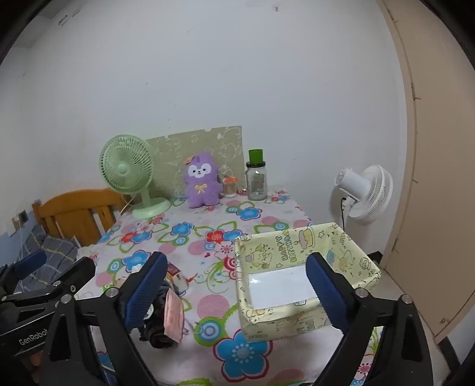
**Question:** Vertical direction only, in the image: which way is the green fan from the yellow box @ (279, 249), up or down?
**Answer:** up

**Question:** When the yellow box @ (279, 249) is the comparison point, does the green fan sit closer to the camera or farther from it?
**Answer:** farther

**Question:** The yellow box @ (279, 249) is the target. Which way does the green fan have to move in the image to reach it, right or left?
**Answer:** right

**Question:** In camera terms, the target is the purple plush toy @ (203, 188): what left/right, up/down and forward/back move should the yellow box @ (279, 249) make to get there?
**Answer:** left 7.7in, up 5.5in and forward 13.7in

